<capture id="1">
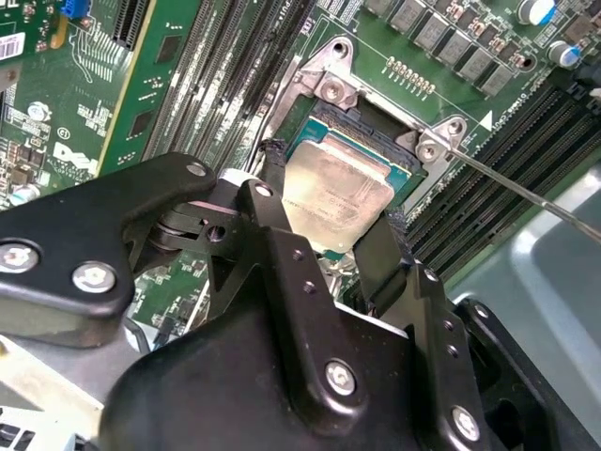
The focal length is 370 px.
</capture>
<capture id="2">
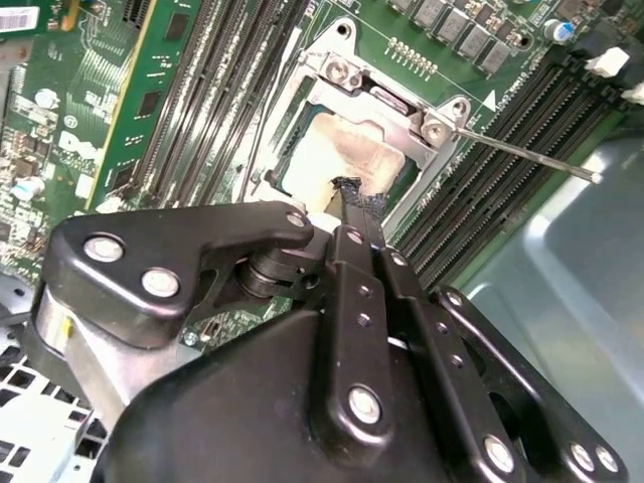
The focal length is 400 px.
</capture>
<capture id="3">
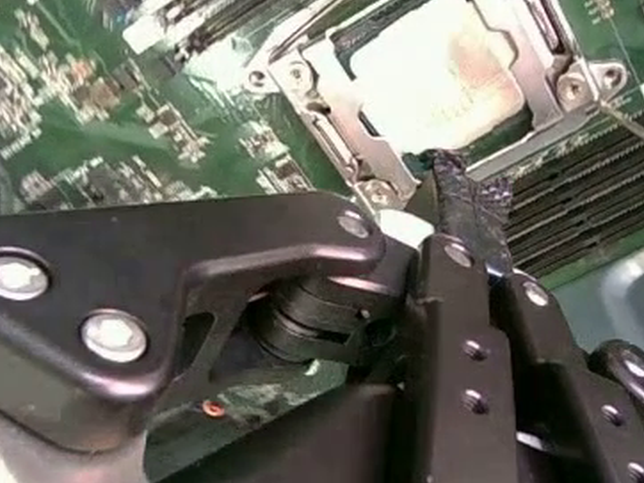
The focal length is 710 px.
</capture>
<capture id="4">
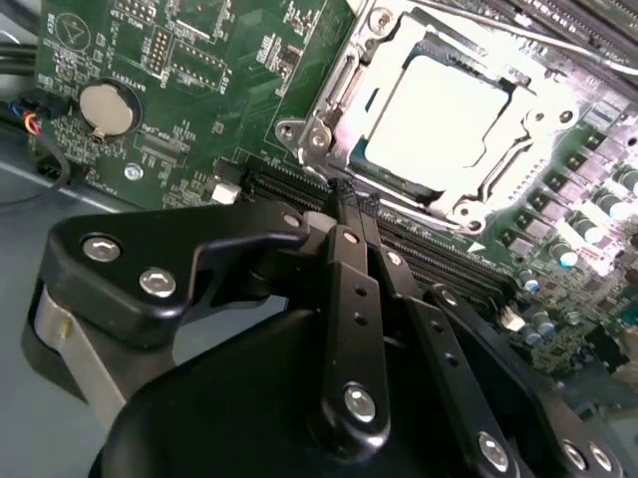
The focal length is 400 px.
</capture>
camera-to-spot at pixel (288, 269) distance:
10.9 centimetres
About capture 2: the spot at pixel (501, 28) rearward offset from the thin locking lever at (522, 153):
2.4 centimetres
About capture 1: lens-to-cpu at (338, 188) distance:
14.2 centimetres
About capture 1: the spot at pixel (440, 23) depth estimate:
12.5 centimetres
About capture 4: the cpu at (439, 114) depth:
14.6 centimetres
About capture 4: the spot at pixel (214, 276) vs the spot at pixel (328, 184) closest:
the spot at pixel (214, 276)
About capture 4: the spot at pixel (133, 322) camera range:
6.8 centimetres
